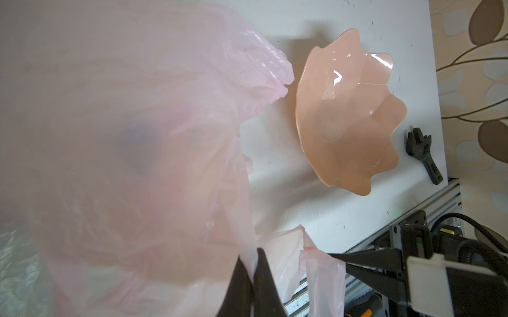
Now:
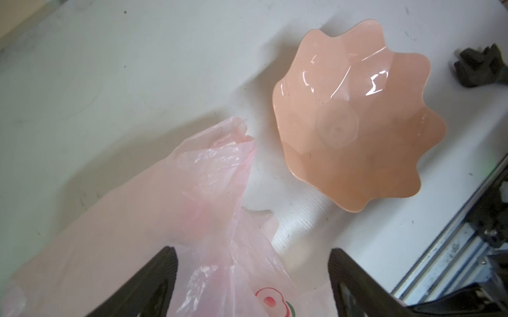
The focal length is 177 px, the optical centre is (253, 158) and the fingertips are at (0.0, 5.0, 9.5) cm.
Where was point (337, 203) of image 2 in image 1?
[316, 171]
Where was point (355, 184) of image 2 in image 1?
[326, 169]
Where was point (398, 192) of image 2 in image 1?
[354, 190]
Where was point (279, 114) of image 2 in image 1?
[303, 76]
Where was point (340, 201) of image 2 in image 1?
[316, 169]
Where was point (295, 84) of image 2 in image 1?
[322, 64]
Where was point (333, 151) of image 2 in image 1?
[319, 139]
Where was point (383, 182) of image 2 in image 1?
[345, 178]
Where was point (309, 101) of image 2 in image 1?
[321, 87]
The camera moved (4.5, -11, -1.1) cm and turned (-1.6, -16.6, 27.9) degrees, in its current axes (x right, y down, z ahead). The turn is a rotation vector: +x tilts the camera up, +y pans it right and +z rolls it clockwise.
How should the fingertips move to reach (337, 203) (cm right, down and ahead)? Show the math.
Same point in image 1: (316, 171)
Lens distortion: small
Without the rotation = (316, 171) rotated by (1.6, 16.6, -27.9) degrees = (378, 118)
Disparity in y = 118 − 203 = -85 px
Pixels from centre = 118 − 158 = -40 px
Depth = (focal length × move down − pixels from centre × move ahead) ÷ disparity = (177 × (-11) − (-40) × (-1.1)) ÷ (-85) = (-1947 − 44) ÷ (-85) = -1991 ÷ (-85) = 23.4 cm
Right of the camera ≈ 11.1 cm
Down from the camera ≈ 5.6 cm
Offset = (right, down, depth) − fingertips = (11.1, 5.6, 23.4) − (0.0, 5.0, 9.5) = (11.1, 0.6, 13.9) cm
If I closed now, would that point be between the fingertips? no
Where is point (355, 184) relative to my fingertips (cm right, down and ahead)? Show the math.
Same point in image 1: (326, 169)
Lens distortion: small
Without the rotation = (326, 169) rotated by (1.6, 16.6, -27.9) degrees = (389, 110)
Disparity in y = 110 − 184 = -74 px
Pixels from centre = 110 − 158 = -48 px
Depth = (focal length × move down − pixels from centre × move ahead) ÷ disparity = (177 × (-11) − (-48) × (-1.1)) ÷ (-74) = (-1947 − 52.8) ÷ (-74) = -1999.8 ÷ (-74) = 27.0 cm
Right of the camera ≈ 15.5 cm
Down from the camera ≈ 3.8 cm
Offset = (right, down, depth) − fingertips = (15.5, 3.8, 27.0) − (0.0, 5.0, 9.5) = (15.5, -1.2, 17.5) cm
If I closed now, would that point be between the fingertips? no
